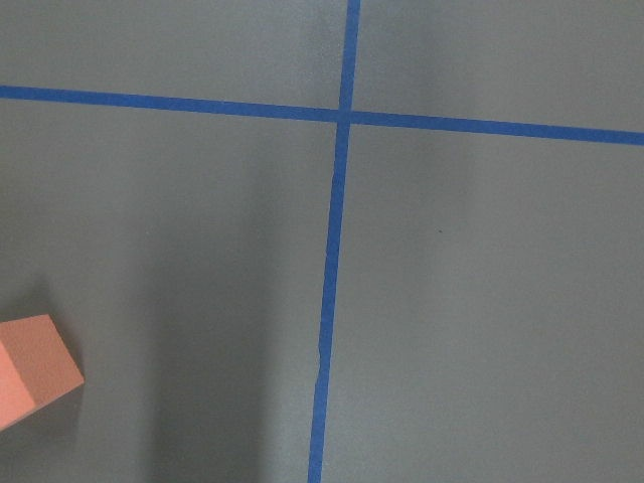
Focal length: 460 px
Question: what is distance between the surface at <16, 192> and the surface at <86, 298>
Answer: ~9.9 centimetres.

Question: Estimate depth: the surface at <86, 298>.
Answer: ~35.8 centimetres.

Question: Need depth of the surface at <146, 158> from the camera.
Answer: ~36.2 centimetres.

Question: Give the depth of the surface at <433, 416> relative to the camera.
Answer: ~35.5 centimetres.

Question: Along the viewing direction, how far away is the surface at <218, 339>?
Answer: ~35.7 centimetres.

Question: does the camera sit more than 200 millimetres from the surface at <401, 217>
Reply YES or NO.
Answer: YES.

